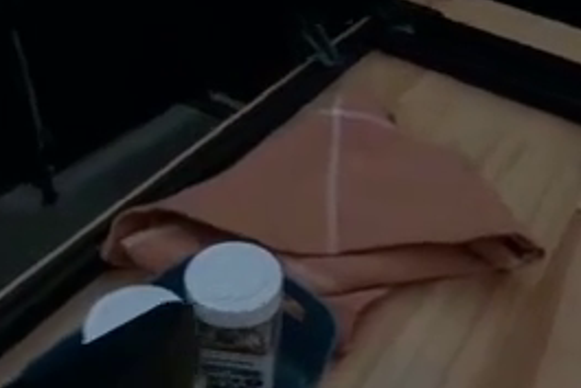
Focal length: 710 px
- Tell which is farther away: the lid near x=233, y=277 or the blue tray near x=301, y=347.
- the blue tray
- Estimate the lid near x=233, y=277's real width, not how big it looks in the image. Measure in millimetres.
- ~44 mm
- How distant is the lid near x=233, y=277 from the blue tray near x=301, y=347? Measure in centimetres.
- ~9.0 cm
